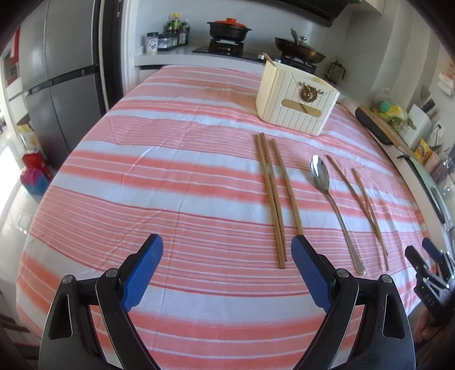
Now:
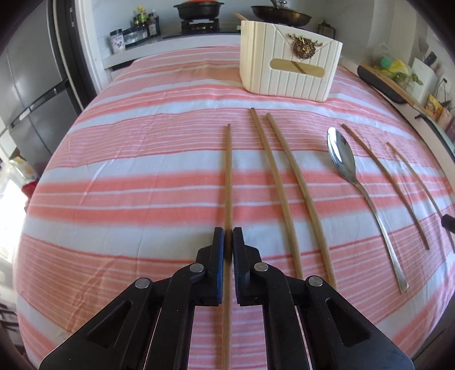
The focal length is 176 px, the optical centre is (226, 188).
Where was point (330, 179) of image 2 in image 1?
[309, 188]
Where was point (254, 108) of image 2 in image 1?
[264, 133]
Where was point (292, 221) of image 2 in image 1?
[280, 207]
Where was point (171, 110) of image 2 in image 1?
[204, 121]
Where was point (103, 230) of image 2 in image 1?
[151, 192]
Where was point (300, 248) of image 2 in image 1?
[283, 223]
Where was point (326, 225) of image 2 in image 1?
[302, 214]
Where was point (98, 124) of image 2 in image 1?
[140, 116]
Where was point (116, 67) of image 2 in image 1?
[145, 67]
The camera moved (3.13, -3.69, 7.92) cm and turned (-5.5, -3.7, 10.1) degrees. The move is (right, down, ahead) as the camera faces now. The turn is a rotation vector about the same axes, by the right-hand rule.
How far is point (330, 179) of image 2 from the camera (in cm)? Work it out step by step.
Same point in image 1: (309, 188)
Lens distortion: too large to triangulate
Depth ≈ 15.7 cm
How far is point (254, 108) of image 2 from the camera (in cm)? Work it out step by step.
Same point in image 1: (264, 133)
Lens distortion: too large to triangulate
Depth ≈ 22.4 cm
